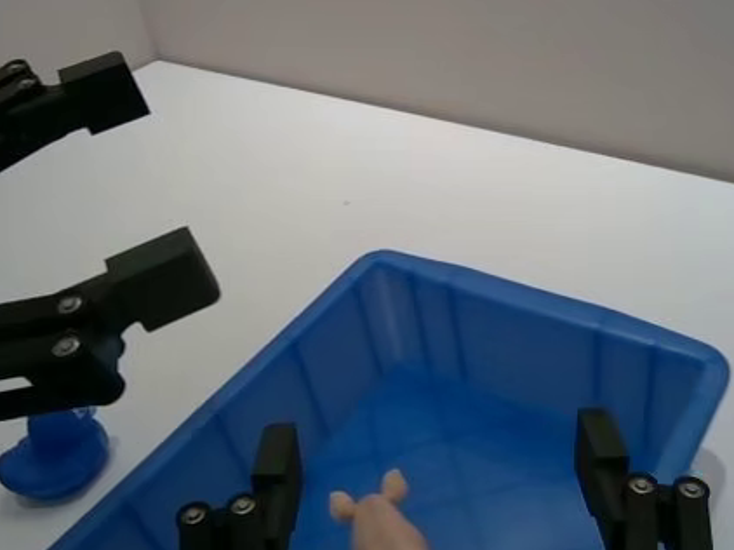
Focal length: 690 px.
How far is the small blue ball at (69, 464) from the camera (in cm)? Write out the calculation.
Physical size ≈ 4.1 cm
Opposite edges: (27, 431), (93, 483)
Size in pixels = √((93 - 27)² + (483 - 431)²) = 84 px
Depth = focal length · physical size / size in pixels = 690 · 4.1 / 84 = 33.7 cm
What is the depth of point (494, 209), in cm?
48.6
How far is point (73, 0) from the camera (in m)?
0.74
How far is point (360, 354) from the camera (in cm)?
35.0
